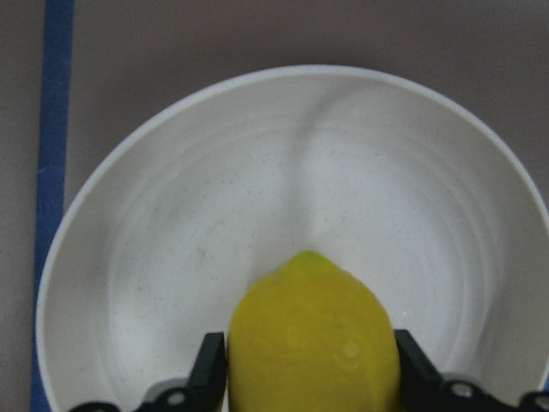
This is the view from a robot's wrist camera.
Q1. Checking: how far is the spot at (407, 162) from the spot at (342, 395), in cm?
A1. approximately 9 centimeters

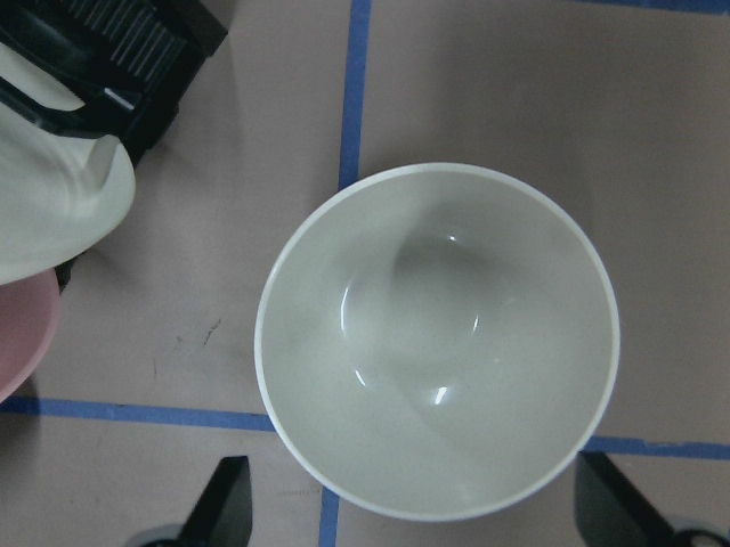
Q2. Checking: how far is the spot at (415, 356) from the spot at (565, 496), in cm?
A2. approximately 12 centimeters

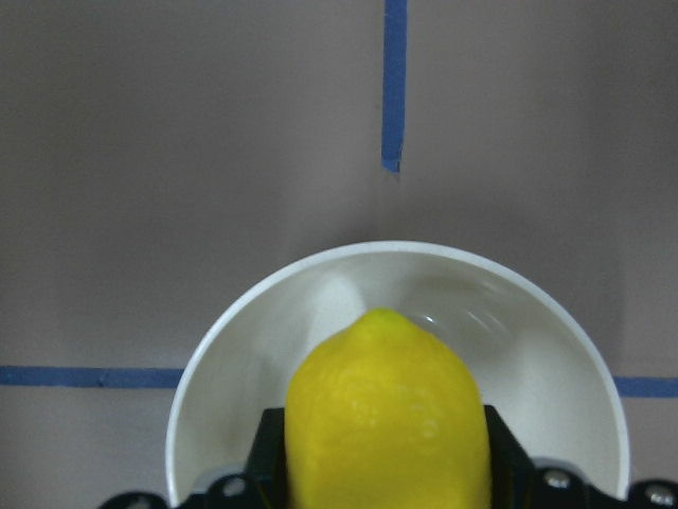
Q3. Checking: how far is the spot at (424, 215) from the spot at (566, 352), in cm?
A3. approximately 8 centimeters

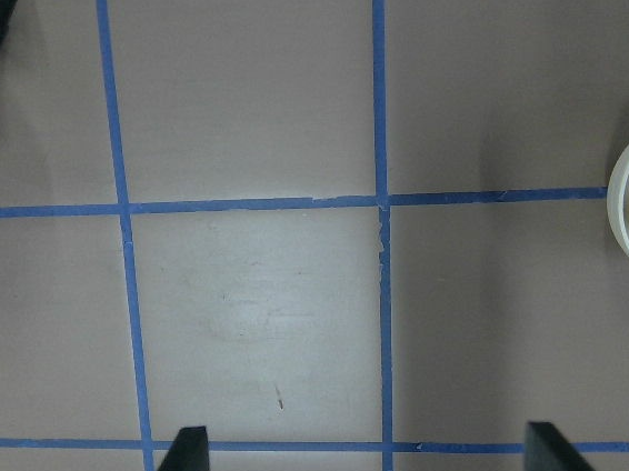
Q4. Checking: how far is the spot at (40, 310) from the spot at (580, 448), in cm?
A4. approximately 54 centimeters

